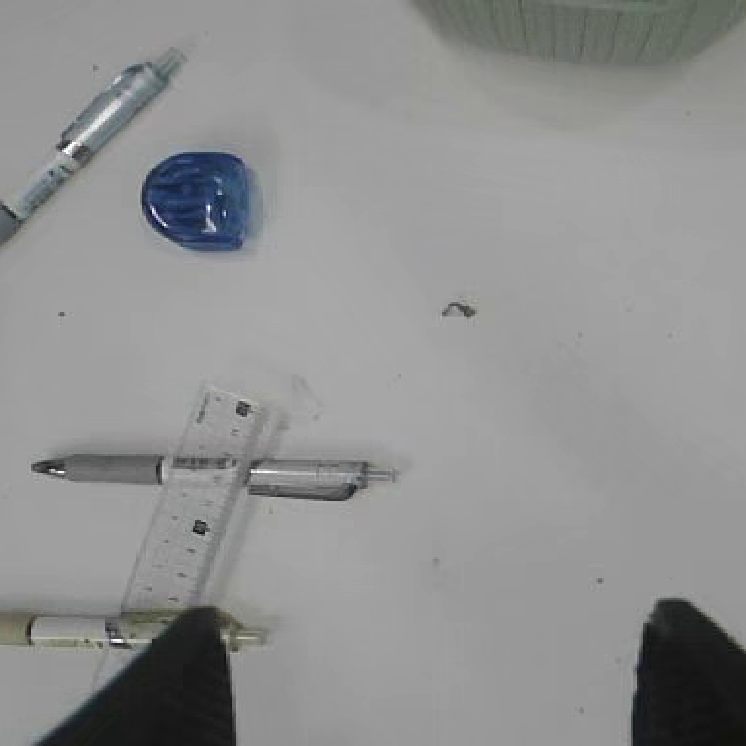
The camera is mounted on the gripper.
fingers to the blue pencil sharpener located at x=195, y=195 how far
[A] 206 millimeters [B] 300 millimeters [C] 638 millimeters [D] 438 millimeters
[B]

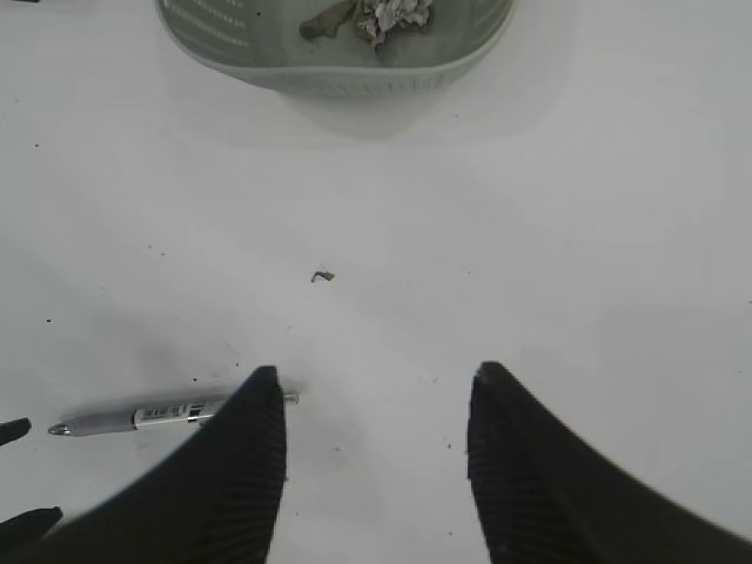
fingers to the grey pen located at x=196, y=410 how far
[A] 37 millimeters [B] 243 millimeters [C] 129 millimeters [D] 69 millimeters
[B]

